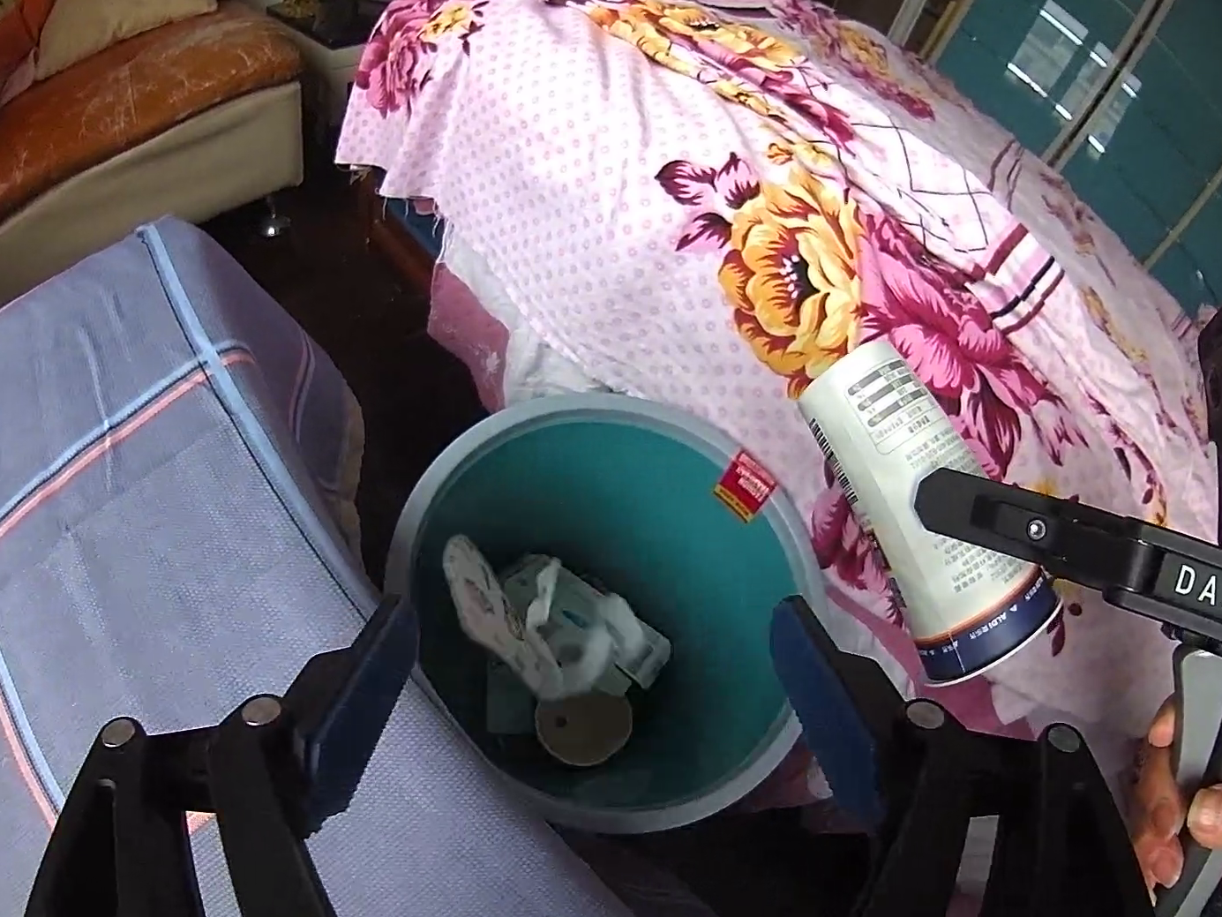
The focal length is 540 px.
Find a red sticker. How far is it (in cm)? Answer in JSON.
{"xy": [745, 484], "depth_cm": 32.1}
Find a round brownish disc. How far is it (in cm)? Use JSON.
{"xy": [582, 730], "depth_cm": 36.2}
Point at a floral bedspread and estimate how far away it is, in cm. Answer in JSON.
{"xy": [694, 200], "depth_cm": 27.3}
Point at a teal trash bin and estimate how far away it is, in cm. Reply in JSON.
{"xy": [685, 500], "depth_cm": 35.8}
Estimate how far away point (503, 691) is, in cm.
38.4
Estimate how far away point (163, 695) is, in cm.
13.3
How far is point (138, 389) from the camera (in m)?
0.181
